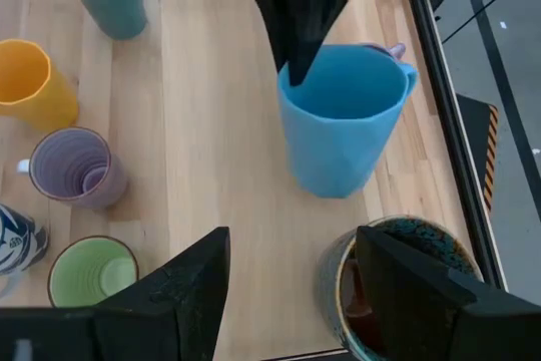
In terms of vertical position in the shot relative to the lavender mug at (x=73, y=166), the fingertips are further down.
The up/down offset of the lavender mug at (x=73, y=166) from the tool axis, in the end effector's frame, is 0.069 meters down.
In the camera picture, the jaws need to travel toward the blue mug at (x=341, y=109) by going up.
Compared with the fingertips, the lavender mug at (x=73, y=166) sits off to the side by 0.254 meters left.
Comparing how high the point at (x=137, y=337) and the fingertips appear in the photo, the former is lower.
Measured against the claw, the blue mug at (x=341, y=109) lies right.
